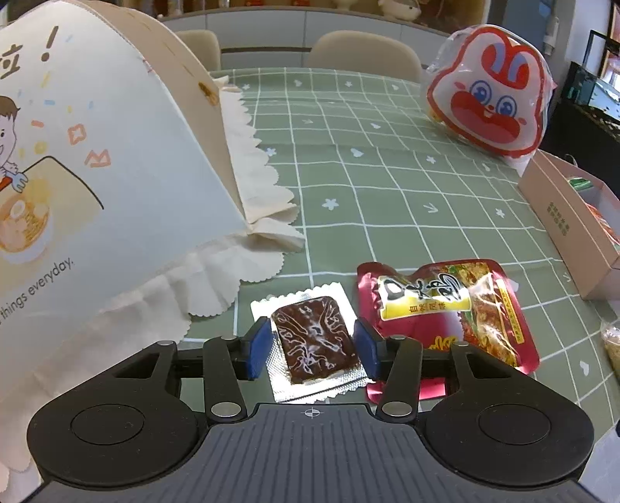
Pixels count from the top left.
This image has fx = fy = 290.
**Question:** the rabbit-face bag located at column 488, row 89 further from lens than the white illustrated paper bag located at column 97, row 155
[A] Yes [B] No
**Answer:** A

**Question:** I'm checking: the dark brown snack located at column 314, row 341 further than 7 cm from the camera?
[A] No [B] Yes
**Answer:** B

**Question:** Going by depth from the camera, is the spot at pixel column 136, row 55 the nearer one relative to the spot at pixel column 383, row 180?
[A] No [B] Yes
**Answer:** B

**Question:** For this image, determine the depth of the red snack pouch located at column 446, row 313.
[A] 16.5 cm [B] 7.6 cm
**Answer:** A

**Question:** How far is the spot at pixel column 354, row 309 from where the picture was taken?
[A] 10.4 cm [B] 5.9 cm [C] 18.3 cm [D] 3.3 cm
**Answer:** C

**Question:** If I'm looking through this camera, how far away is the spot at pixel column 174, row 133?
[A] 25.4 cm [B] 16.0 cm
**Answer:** B

